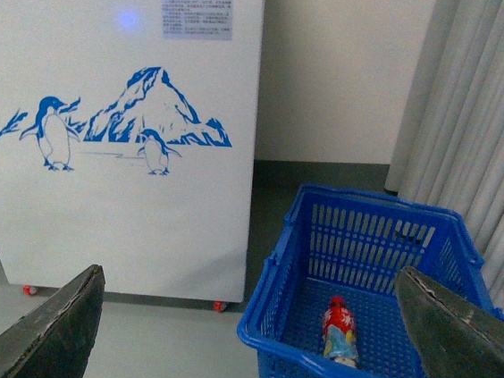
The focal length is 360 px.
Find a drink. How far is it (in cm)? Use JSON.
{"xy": [340, 331], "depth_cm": 65.5}
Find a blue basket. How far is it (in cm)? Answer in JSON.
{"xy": [352, 239], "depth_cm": 77.2}
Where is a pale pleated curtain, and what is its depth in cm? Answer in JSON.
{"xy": [459, 114], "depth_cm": 78.8}
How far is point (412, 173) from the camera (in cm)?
104.0
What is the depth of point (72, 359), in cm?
8.2
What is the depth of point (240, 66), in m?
0.523
